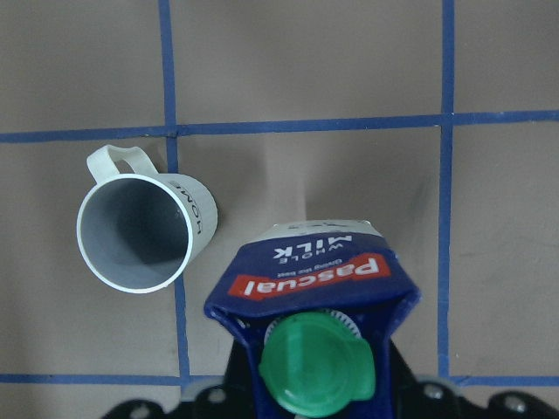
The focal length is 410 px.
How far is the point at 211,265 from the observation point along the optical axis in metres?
0.378

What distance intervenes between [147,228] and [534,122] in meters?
0.349

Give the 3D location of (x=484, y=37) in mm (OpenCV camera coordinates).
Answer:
(168, -142, 335)

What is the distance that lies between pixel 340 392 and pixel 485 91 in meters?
0.313

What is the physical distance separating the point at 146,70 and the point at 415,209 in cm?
26.7

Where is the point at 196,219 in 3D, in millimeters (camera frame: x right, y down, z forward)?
(-61, 7, 293)

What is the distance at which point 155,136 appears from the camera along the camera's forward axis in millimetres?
366

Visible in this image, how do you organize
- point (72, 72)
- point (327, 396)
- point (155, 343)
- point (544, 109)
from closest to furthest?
1. point (327, 396)
2. point (544, 109)
3. point (72, 72)
4. point (155, 343)

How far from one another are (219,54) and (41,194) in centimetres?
21.2

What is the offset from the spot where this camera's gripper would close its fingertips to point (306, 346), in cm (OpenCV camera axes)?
(-0.5, -1.8, -4.2)

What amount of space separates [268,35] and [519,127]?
0.227m

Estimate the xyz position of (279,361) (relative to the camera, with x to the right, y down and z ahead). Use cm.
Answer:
(0.0, 4.5, 11.9)

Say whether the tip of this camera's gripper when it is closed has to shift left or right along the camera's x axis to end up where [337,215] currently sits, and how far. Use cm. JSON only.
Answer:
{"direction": "right", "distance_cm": 3.8}

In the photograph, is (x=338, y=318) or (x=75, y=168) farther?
(x=75, y=168)

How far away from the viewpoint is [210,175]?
0.367 metres

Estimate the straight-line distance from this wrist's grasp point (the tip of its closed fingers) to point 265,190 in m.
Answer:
0.220

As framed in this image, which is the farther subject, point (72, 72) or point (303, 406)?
point (72, 72)

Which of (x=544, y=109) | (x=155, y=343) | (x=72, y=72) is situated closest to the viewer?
(x=544, y=109)

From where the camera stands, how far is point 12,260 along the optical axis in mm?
392

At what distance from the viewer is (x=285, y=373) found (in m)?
0.118

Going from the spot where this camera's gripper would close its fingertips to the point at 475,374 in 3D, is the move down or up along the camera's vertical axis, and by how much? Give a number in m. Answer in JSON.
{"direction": "down", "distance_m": 0.095}

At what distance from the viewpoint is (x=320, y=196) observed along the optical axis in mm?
362

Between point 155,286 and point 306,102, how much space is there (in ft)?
0.642

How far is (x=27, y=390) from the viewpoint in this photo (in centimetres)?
40.8

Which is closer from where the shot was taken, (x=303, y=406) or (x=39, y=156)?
(x=303, y=406)

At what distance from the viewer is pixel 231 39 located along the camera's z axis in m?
0.350

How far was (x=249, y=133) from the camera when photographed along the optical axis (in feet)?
1.179
